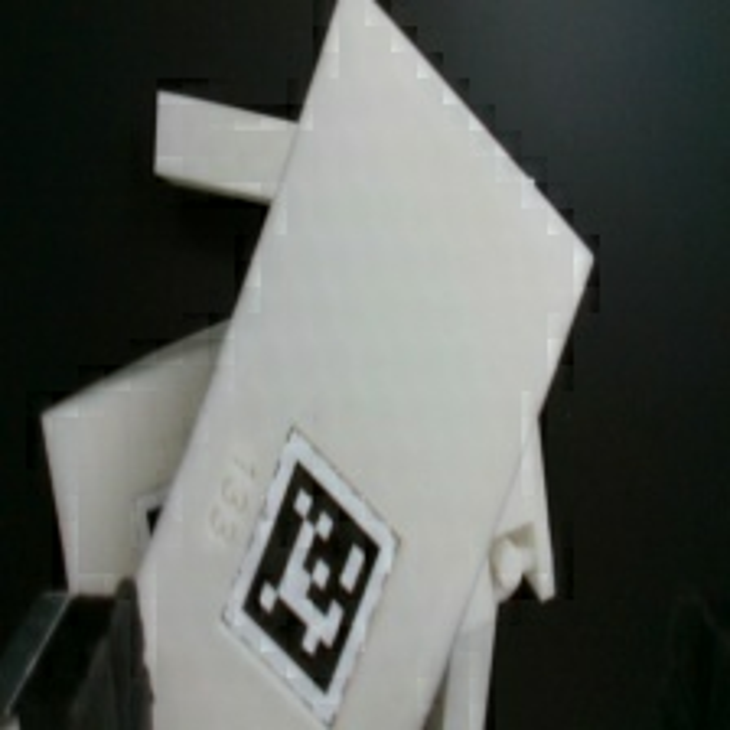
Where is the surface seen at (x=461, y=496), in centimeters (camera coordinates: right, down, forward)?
(1.8, 1.5, 10.2)

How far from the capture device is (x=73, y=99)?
0.245 m

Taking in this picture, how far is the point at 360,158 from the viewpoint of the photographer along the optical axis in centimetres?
9.5

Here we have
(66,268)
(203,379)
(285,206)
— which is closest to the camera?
(285,206)

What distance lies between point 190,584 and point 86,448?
0.043 meters

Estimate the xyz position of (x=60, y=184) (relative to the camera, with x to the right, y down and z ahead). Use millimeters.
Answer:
(-148, -47, 246)

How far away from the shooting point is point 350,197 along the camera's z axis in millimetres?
96

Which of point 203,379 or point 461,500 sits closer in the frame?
point 461,500

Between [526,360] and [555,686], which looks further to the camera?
[555,686]

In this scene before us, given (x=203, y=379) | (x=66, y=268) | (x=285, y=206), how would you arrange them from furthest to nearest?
(x=66, y=268) → (x=203, y=379) → (x=285, y=206)

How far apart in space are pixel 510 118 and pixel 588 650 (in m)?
0.168

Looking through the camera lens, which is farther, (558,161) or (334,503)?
(558,161)

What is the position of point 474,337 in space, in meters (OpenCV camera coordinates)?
(0.020, -0.002, 0.100)

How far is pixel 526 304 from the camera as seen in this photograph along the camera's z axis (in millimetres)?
100

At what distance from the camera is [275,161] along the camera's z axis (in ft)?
0.739

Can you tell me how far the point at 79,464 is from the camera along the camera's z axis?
122 mm

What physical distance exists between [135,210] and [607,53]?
24.3 centimetres

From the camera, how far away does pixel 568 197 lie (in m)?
0.271

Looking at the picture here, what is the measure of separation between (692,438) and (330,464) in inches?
10.35

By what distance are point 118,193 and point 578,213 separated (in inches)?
9.13

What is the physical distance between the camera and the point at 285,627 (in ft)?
0.325

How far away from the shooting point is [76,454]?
12.2cm

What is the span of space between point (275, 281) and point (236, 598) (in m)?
0.034
